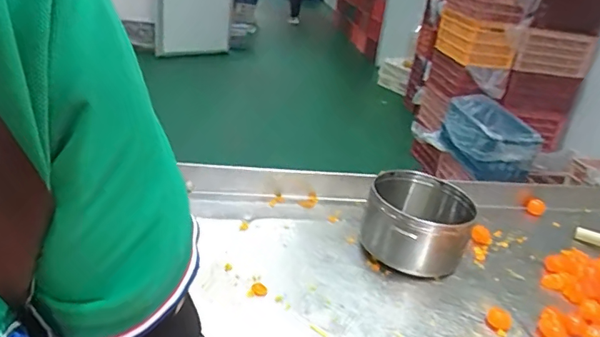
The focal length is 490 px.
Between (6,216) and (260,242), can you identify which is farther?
(260,242)

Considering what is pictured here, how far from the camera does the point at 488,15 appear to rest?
2.62m

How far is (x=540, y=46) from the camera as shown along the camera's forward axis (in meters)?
2.62

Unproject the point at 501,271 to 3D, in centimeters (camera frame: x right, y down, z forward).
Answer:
(30.3, 15.5, 74.3)

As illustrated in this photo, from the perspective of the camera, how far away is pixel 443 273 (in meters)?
0.68

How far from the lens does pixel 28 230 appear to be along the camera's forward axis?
0.17 meters

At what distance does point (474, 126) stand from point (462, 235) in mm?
2152

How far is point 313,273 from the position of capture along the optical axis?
2.210 feet

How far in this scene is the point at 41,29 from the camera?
156 millimetres

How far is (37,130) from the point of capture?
0.517 ft

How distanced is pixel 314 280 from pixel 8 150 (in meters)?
0.54

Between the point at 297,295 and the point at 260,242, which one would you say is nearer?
the point at 297,295

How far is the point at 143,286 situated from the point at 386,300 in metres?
0.47

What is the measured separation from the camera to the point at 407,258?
2.219ft

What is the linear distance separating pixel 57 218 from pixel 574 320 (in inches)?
25.15

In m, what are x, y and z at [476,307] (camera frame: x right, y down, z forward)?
(0.230, 0.181, 0.645)

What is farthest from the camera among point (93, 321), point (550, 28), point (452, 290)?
point (550, 28)

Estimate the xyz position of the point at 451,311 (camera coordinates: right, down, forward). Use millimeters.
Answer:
(194, 184, 636)

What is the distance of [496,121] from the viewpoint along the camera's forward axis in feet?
8.46

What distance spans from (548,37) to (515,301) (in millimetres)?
2264

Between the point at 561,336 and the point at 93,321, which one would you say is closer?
the point at 93,321

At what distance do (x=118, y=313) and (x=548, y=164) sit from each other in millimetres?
2769

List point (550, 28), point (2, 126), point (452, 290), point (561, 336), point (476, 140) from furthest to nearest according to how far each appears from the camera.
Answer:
point (476, 140) → point (550, 28) → point (452, 290) → point (561, 336) → point (2, 126)
